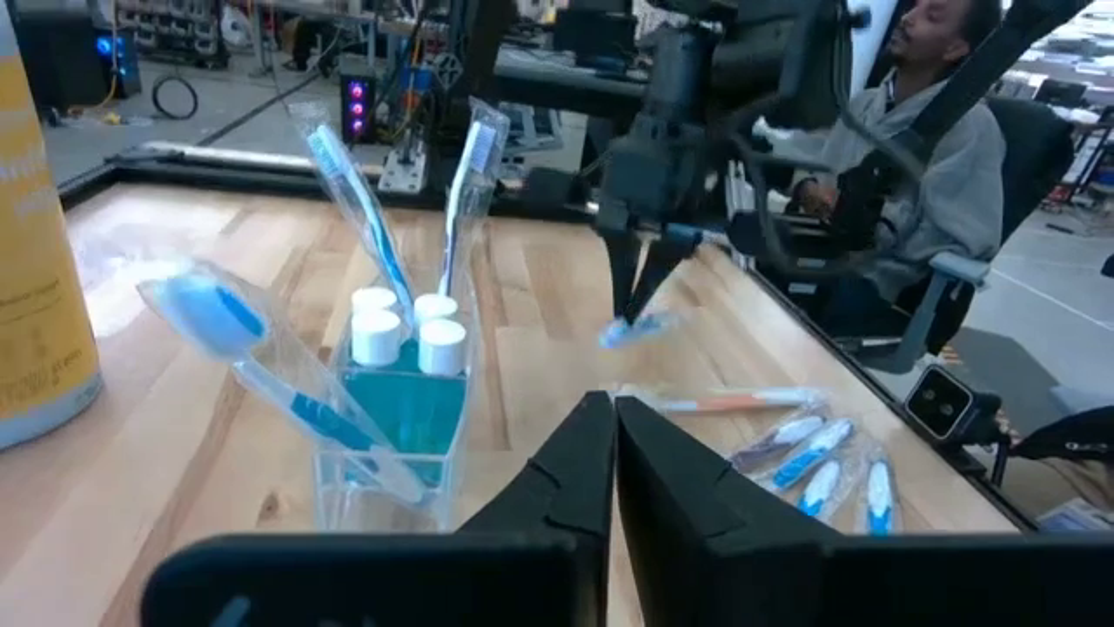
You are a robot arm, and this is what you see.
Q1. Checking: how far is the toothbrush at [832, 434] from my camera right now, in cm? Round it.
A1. It's about 41 centimeters away.

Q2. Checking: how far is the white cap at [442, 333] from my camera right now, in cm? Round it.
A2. It's about 28 centimeters away.

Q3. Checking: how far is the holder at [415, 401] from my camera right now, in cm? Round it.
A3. It's about 28 centimeters away.

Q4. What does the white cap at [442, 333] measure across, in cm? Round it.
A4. Close to 2 centimeters.

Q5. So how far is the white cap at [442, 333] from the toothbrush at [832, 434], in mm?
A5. About 299 millimeters apart.

